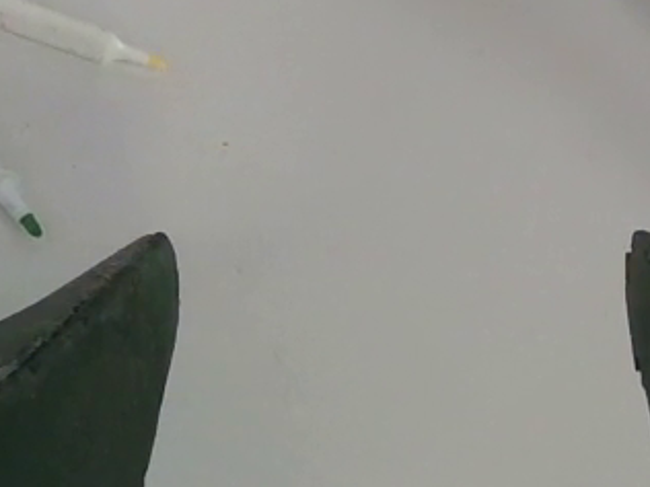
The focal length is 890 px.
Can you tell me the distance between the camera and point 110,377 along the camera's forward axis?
120 millimetres

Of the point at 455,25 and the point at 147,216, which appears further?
the point at 455,25

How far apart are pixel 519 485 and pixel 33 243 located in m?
0.168

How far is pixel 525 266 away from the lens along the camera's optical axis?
0.333m

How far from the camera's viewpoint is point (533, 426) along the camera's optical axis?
0.985ft

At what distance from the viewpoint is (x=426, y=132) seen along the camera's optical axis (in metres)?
0.350

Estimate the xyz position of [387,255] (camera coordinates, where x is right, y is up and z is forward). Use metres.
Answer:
(0.023, -0.004, 0.315)

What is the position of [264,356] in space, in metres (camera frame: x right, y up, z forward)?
(-0.018, -0.034, 0.281)

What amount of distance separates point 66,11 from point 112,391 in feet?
0.761

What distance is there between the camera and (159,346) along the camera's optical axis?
14.3 centimetres

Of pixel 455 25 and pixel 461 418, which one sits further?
pixel 455 25

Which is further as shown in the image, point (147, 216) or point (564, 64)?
point (564, 64)

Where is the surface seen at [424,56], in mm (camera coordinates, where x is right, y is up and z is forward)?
(43, 81, 372)

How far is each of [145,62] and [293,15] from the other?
0.071 meters

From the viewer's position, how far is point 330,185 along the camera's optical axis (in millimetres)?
321

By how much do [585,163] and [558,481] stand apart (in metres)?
0.142

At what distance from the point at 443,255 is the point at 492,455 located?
0.073 metres

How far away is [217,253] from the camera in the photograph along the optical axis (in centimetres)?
29.2

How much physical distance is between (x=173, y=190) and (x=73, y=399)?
19.5 centimetres

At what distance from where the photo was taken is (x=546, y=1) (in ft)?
1.386

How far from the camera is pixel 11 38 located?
0.306 metres
